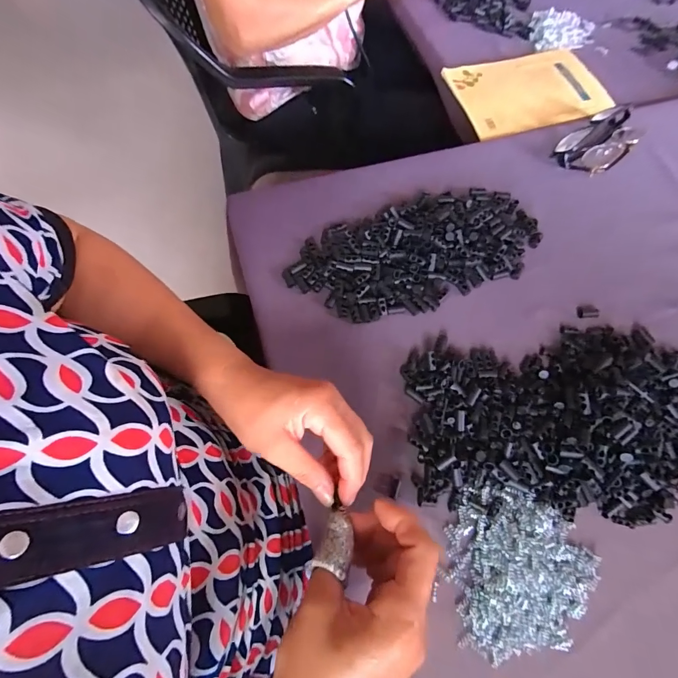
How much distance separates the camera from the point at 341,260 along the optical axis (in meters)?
0.383

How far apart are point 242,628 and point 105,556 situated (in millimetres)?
158

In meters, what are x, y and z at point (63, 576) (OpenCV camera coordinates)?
(-0.121, 0.104, 0.162)

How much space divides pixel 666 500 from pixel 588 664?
14.5 centimetres

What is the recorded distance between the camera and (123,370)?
21.8 cm

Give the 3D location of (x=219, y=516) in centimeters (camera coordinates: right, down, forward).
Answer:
(-8.6, 12.7, 26.4)

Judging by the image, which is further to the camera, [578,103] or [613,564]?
[578,103]

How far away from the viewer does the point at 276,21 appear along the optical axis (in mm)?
506

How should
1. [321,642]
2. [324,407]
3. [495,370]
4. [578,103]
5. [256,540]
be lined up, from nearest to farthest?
[321,642], [324,407], [256,540], [495,370], [578,103]

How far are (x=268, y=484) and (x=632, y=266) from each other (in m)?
0.453

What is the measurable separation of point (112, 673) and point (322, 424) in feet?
0.505

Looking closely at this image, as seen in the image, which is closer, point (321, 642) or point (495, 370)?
point (321, 642)

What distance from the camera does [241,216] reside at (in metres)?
0.413

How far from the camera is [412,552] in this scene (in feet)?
0.699

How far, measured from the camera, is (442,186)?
43.9 centimetres

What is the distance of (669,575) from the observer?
0.303m

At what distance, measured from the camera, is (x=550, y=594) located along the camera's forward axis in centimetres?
28.3

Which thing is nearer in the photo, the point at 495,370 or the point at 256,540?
the point at 256,540

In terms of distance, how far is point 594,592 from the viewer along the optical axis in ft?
0.975

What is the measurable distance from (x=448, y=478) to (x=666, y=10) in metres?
0.953

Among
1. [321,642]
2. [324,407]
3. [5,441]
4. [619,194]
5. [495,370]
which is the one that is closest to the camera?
[5,441]

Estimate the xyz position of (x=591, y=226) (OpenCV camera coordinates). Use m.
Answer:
(0.293, -0.131, 0.429)

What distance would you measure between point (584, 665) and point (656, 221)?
0.456 metres
